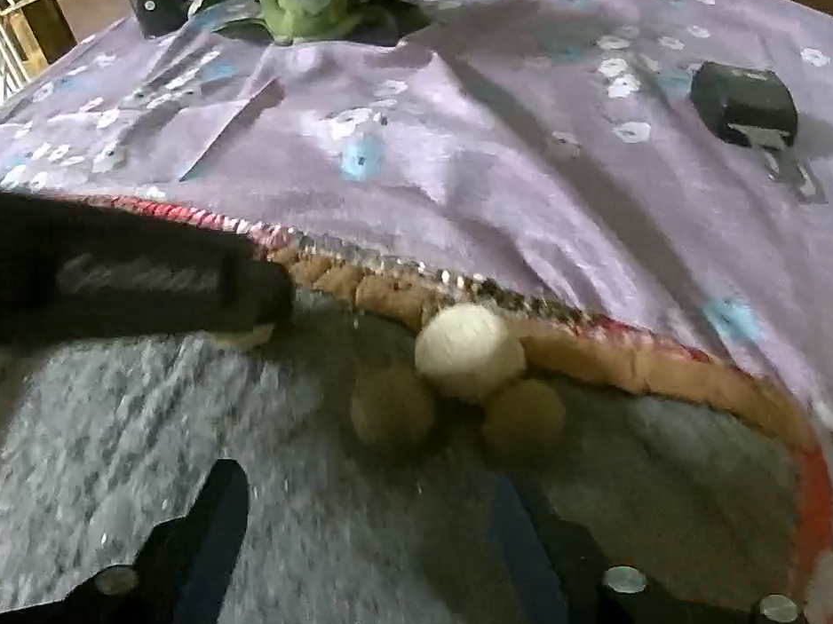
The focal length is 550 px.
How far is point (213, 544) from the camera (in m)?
0.09
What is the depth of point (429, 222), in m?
0.19
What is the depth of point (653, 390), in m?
0.13
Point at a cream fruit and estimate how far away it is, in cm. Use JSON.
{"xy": [467, 347], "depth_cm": 14.0}
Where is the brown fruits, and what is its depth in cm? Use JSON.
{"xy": [393, 405], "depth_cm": 13.5}
